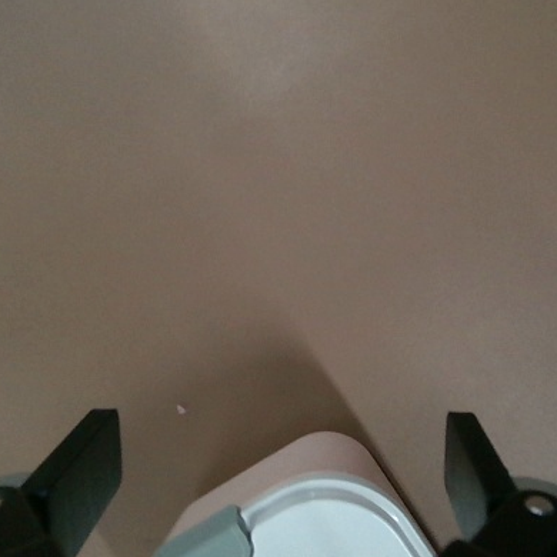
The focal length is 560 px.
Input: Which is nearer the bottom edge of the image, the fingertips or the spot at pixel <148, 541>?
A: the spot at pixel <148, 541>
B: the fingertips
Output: A
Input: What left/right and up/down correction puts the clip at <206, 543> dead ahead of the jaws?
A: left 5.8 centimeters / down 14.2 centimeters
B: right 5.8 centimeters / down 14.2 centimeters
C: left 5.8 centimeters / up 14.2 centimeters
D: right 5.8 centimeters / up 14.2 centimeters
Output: A
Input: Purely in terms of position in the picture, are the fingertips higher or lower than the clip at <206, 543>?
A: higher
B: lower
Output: A
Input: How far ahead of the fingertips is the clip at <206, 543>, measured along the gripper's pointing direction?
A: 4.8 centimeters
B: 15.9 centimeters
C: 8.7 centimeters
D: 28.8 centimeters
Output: B
